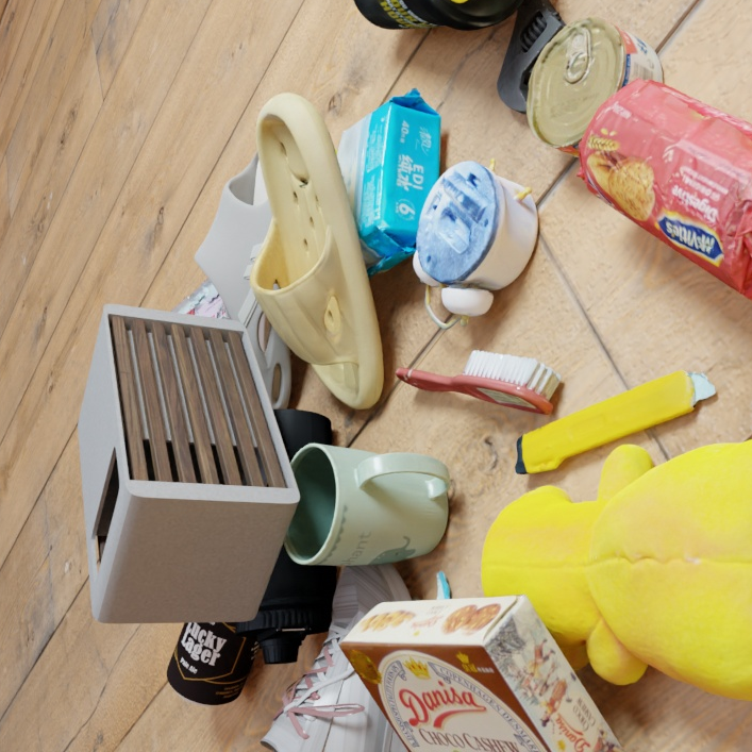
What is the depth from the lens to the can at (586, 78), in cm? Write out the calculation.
Edge pixels: (532, 131), (640, 38)
Physical size across the view ≈ 9.2 cm
Size in pixels = √((640 - 532)² + (131 - 38)²) = 143 px
Focal length ≈ 980 px
Distance = focal length · physical size / size in pixels = 980 · 9.2 / 143 = 63.0 cm
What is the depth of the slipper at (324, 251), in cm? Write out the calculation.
Edge pixels: (278, 94), (354, 410)
Physical size across the view ≈ 26.0 cm
Size in pixels = √((354 - 278)² + (410 - 94)²) = 325 px
Distance = focal length · physical size / size in pixels = 980 · 26.0 / 325 = 78.4 cm
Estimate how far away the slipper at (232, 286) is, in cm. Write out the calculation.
Edge pixels: (242, 170), (278, 409)
Physical size across the view ≈ 22.1 cm
Size in pixels = √((278 - 242)² + (409 - 170)²) = 242 px
Distance = focal length · physical size / size in pixels = 980 · 22.1 / 242 = 89.5 cm
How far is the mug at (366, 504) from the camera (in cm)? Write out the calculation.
Edge pixels: (294, 512), (449, 512)
Physical size across the view ≈ 11.1 cm
Size in pixels = 449 - 294 = 155 px
Distance = focal length · physical size / size in pixels = 980 · 11.1 / 155 = 70.2 cm
